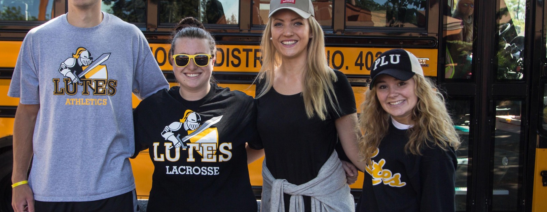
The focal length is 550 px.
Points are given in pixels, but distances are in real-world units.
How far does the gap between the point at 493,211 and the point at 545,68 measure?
1.15 meters

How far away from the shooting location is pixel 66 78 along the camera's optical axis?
2.27 metres

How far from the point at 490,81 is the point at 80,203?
3108 mm

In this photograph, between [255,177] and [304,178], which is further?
[255,177]

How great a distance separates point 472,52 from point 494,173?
930 millimetres

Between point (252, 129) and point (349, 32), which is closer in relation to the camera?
point (252, 129)

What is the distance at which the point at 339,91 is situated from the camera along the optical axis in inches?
93.9

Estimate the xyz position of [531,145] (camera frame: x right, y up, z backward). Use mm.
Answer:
(1941, -296, -4214)

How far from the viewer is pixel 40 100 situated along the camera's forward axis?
2.33m

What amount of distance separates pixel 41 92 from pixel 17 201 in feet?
1.54

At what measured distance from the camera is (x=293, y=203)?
93.0 inches

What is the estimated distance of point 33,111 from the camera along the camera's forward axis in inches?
93.9

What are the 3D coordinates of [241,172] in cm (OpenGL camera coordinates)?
(-14, -28, -234)

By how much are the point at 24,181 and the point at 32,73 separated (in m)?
0.46

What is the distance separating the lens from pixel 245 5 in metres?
4.06

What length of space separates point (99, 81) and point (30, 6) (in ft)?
7.01

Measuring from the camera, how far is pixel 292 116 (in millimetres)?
2310

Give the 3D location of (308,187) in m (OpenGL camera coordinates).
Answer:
(0.15, -0.34, -2.34)

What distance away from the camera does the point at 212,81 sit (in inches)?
105

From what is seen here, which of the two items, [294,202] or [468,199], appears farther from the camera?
[468,199]

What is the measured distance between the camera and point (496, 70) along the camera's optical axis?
13.6 feet
